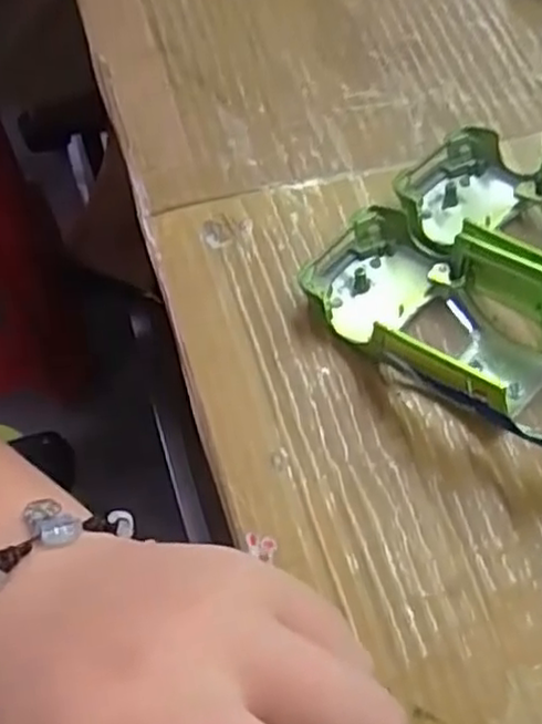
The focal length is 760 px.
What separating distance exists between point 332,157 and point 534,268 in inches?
4.41

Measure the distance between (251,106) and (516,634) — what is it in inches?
10.12

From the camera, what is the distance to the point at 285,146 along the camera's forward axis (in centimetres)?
35.6

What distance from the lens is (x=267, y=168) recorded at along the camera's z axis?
1.137 ft

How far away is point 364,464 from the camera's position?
269 millimetres

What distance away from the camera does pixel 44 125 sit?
118.8 centimetres

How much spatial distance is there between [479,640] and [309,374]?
0.11 metres

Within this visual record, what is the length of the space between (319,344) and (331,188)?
80mm

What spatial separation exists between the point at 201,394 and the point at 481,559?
0.12 m

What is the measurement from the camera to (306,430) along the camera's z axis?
27.6cm

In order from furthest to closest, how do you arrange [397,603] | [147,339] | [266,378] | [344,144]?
[147,339]
[344,144]
[266,378]
[397,603]

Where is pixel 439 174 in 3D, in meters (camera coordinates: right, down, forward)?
(0.072, -0.076, 0.342)

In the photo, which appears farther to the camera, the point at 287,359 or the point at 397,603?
the point at 287,359

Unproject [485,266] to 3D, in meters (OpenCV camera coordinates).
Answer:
(0.079, -0.033, 0.290)

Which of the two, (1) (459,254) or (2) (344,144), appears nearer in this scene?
(1) (459,254)

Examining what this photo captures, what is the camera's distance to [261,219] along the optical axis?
0.33 m

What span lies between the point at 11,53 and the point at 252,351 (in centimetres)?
56.2

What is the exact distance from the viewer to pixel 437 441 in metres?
0.28

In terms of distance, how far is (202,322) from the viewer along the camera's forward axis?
12.00 inches

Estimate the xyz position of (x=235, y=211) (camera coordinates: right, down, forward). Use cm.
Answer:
(-1.4, -5.8, 33.1)

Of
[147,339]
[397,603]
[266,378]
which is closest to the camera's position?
[397,603]

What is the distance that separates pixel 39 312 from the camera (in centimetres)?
97.9

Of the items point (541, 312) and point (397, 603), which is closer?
point (397, 603)
